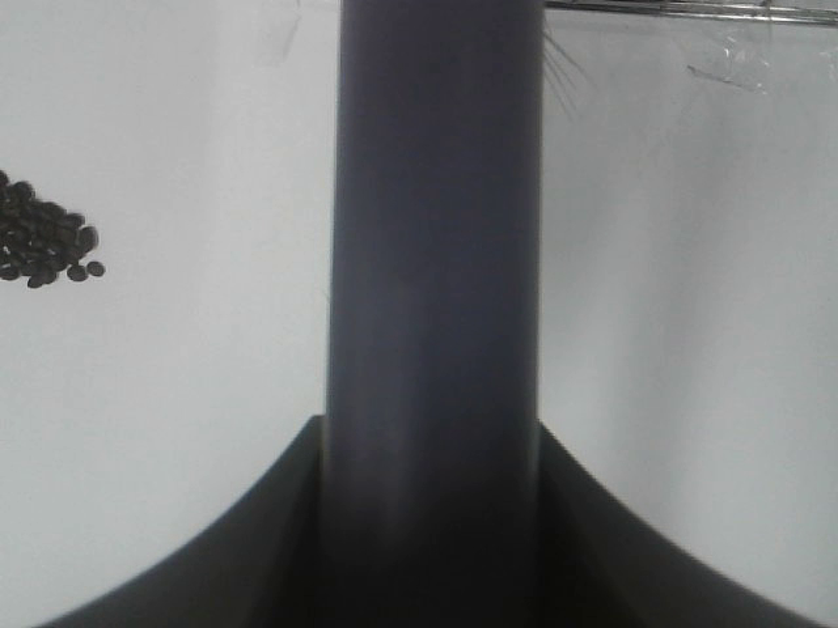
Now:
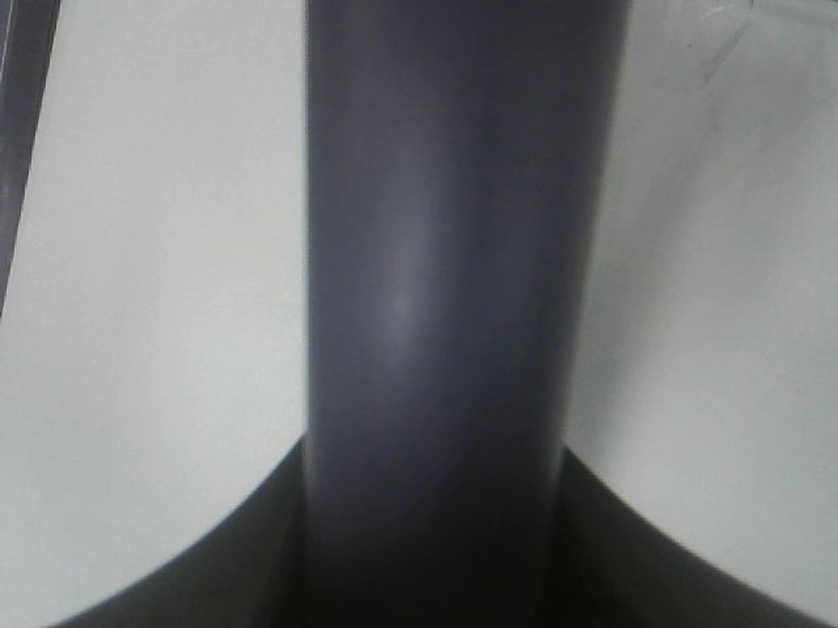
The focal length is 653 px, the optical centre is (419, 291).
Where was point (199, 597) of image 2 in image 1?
on the gripper
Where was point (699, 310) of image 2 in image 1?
[301, 211]
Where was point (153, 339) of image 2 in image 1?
out of view
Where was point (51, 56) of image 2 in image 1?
out of view
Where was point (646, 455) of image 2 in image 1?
[293, 319]
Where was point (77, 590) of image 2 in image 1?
out of view
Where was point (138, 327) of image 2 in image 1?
out of view
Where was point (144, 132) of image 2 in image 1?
out of view
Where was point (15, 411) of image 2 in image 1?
out of view
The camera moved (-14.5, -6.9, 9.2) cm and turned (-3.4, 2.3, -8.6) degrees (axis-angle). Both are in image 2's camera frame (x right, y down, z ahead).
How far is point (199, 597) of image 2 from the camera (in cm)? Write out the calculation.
Match in image 1: it moves with the camera, so can't triangulate
Depth ≈ 6.5 cm
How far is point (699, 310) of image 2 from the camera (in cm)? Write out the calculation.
Match in image 1: (301, 211)
Lens distortion: small
Corrected for the turn = (301, 211) rotated by (3.4, -2.3, 8.6) degrees = (289, 152)
Shift in x = 289 − 699 = -410 px
Pixels from centre = 289 − 419 = -130 px
Depth = (focal length × move right − pixels from centre × move ahead) / shift = (653 × (-14.5) − (-130) × 9.2) / (-410) = (-9468.5 − (-1196)) / (-410) = -8272.5 / (-410) = 20.2 cm
